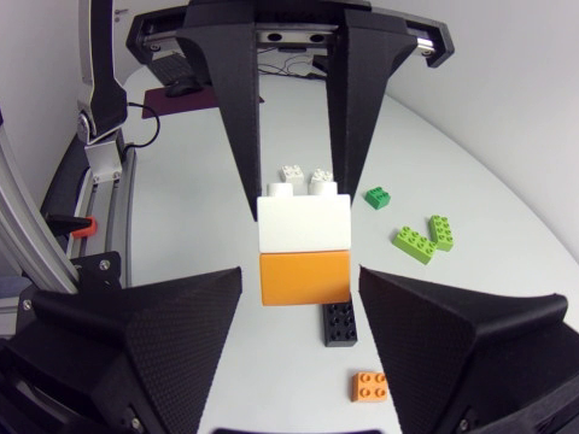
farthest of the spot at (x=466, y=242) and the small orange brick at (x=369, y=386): the spot at (x=466, y=242)
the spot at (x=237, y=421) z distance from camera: 8.2 in
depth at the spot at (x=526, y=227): 18.4 in
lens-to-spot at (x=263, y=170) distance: 19.4 in
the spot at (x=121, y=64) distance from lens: 78.9 in
